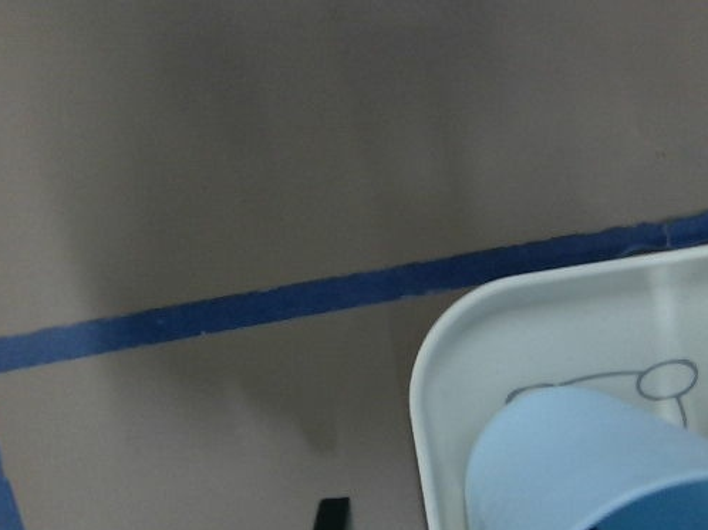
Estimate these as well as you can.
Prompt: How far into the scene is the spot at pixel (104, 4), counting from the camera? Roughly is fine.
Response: 177 mm.

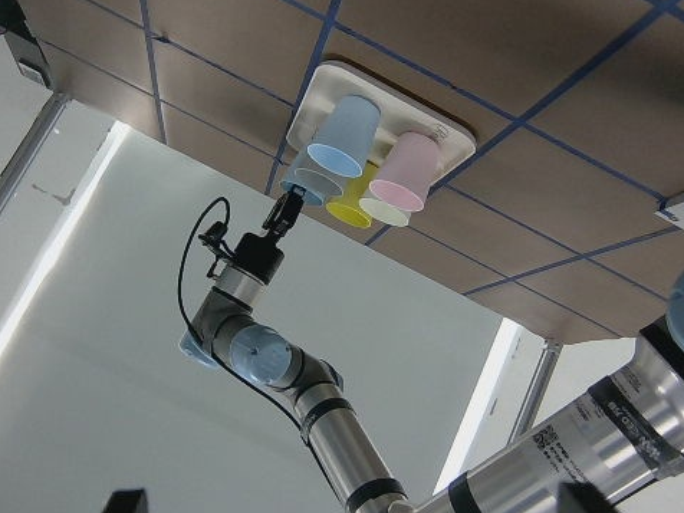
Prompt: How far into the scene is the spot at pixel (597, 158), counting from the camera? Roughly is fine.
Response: 762 mm.

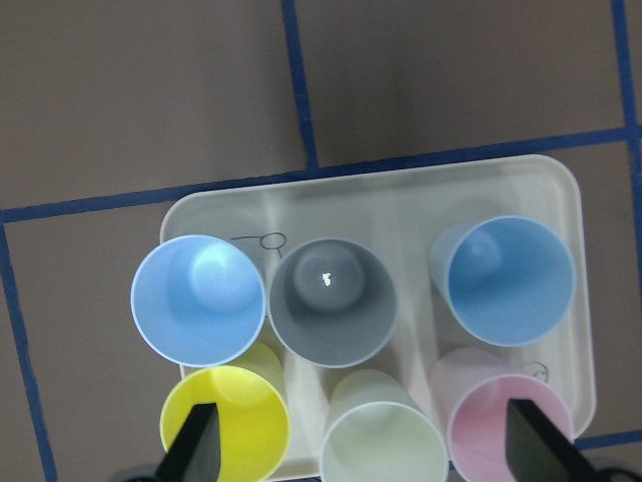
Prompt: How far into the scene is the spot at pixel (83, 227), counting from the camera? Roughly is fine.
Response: 307 mm.

